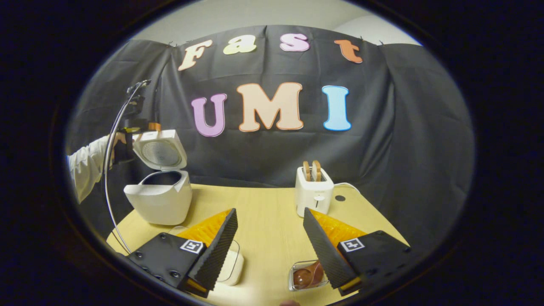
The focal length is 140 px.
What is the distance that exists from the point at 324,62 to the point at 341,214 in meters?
0.960

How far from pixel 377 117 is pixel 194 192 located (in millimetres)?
1196

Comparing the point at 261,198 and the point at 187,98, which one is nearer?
the point at 261,198

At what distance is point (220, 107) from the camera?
731mm

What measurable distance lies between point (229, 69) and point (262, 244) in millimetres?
1010

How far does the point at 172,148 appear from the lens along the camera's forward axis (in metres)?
0.477

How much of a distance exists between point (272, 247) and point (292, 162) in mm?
548

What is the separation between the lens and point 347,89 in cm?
64.1

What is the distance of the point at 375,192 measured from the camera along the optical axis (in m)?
0.747

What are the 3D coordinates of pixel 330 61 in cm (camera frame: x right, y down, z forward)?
(36.9, -68.2, 60.3)

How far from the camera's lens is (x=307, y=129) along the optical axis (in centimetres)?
74.0

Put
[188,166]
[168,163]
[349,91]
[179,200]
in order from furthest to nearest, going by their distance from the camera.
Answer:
[188,166] → [349,91] → [168,163] → [179,200]

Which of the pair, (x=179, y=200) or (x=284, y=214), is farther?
(x=284, y=214)

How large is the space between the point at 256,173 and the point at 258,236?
0.489 m

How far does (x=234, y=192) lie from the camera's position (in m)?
0.668

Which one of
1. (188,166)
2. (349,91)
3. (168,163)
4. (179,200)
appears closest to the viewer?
(179,200)

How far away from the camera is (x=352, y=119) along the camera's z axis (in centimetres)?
68.4

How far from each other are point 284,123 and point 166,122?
0.838 metres

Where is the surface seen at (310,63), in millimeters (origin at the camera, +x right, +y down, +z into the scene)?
(231, -647, 623)

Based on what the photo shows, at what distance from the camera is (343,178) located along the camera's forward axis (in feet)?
2.538

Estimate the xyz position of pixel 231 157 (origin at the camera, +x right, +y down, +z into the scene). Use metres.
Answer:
(-0.253, 0.009, 0.823)

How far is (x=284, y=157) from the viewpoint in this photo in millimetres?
798
